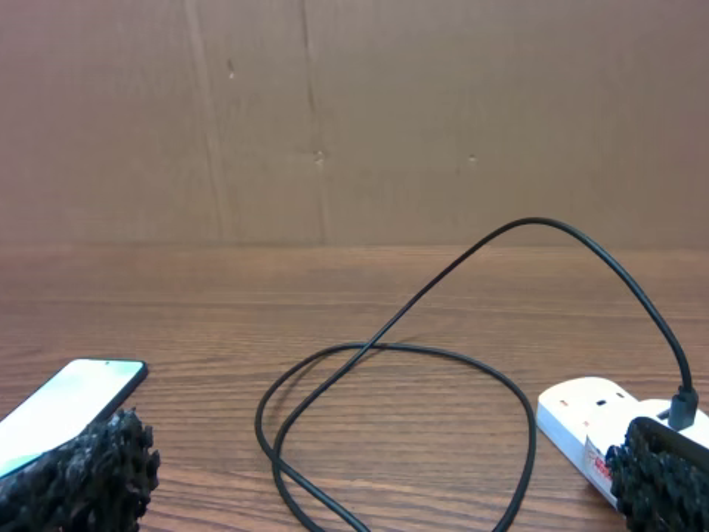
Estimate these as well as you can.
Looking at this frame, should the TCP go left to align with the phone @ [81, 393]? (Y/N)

Y

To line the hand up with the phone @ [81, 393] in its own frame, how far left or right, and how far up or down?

250 millimeters left, 182 millimeters down

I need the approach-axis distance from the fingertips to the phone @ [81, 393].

Approx. 231 millimeters

